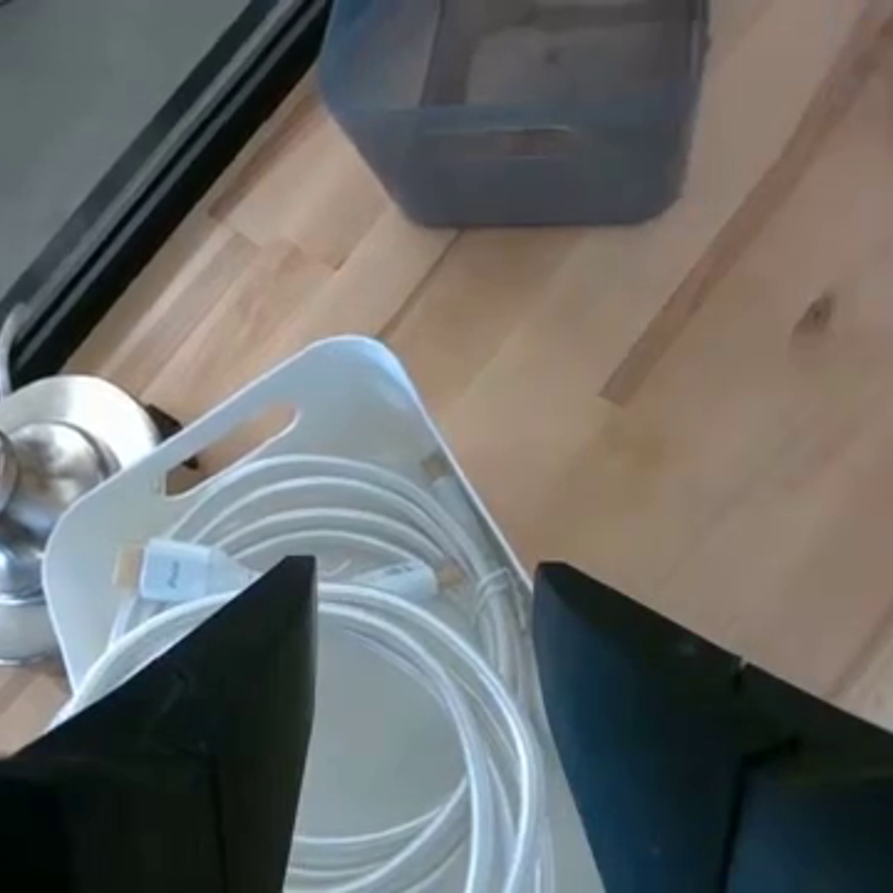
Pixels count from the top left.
Input: Which direction and how far sideways to align the fingertips with the white bin at pixel (370, 410) in cm? Digits only. Use signs: + is right.
Output: -0.4
Input: what's the forward distance to the white bin at pixel (370, 410) from the fingertips along the gripper's axis
Report lengths in cm. Digits only.
Output: 17.7
